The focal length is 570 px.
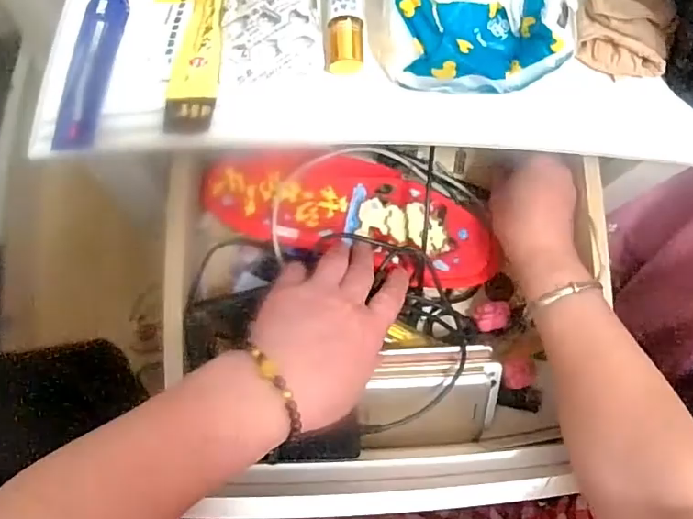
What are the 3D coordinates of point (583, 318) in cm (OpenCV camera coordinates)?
(14.9, 3.6, 33.5)

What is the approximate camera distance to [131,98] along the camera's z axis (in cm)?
28.9

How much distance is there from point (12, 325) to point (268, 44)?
61.9cm

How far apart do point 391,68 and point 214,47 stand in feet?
0.316

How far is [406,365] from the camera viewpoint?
413 mm

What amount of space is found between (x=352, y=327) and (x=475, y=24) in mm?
188

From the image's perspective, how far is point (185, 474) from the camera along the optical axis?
0.862 ft

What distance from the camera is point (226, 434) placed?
27.2cm

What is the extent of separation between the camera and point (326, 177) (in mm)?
448

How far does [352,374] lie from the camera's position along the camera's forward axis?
0.326m

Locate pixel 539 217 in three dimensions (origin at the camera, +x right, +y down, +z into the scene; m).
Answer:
(0.136, -0.031, 0.386)

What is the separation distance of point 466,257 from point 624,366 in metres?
0.165

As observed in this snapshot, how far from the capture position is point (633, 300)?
0.527 m

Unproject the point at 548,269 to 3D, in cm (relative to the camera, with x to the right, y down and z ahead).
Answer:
(13.7, 0.5, 37.0)

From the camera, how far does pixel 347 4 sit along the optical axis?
291 mm

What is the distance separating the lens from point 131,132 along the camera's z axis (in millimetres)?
289
